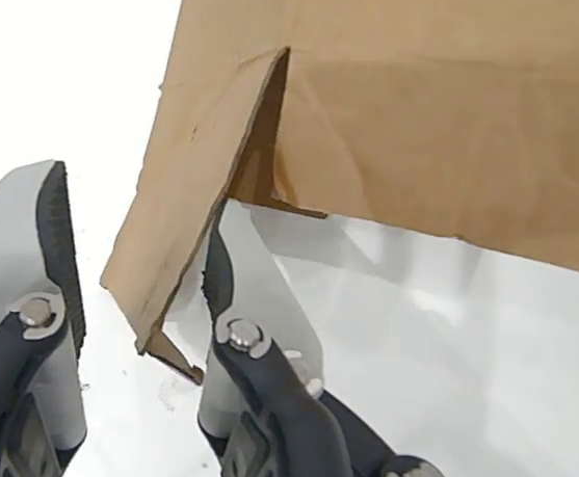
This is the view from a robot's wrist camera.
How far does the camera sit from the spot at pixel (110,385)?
Roughly 19.0 centimetres
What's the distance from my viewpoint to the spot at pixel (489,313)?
Roughly 17.0 centimetres
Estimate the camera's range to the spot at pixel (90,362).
Roughly 19.1 centimetres
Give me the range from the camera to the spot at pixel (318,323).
Roughly 17.8 centimetres
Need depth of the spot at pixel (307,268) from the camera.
Roughly 17.9 centimetres
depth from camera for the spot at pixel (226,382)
Roughly 8.8 centimetres
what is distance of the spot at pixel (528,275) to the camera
Roughly 16.9 centimetres
